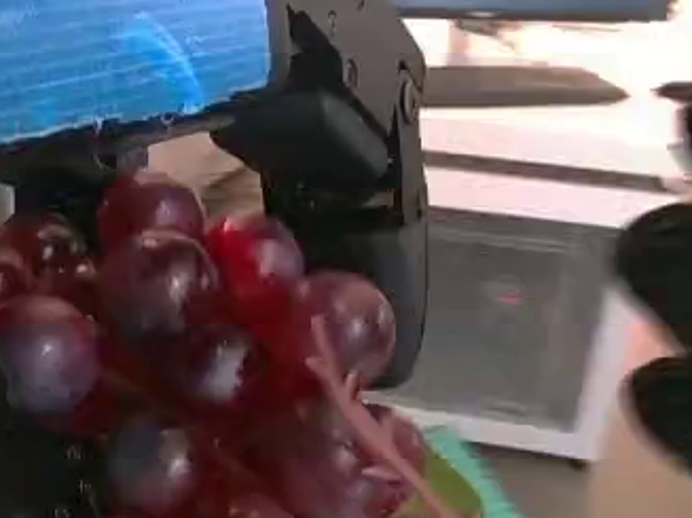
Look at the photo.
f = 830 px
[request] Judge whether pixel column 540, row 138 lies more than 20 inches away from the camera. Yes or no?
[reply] Yes
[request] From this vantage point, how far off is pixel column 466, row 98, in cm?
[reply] Maybe 124.6 centimeters.
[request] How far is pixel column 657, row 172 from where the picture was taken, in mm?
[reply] 1187 millimeters.
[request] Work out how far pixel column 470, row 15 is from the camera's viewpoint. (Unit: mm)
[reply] 1287 millimeters.
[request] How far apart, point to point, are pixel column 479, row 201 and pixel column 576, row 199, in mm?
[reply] My estimate is 134 millimeters.
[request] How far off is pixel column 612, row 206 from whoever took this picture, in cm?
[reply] Maybe 120.1 centimeters.
